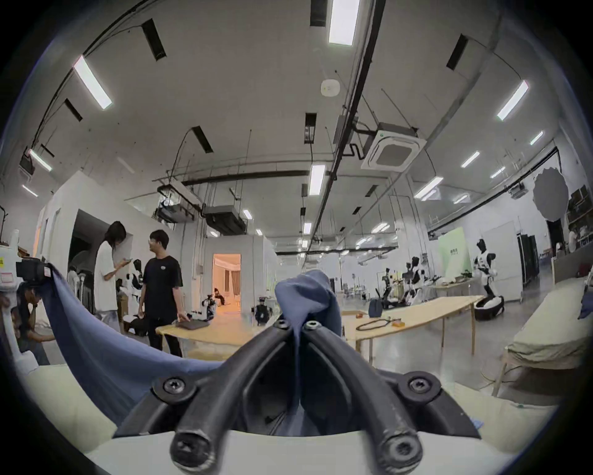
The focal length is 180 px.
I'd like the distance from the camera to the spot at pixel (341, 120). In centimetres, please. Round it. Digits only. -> 408
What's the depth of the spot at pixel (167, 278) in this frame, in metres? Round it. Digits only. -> 1.46
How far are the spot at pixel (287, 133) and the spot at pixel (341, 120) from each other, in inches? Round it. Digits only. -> 64
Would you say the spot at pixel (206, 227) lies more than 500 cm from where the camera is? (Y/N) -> Y
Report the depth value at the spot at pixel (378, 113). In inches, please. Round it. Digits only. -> 144
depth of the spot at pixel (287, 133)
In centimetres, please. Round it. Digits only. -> 460
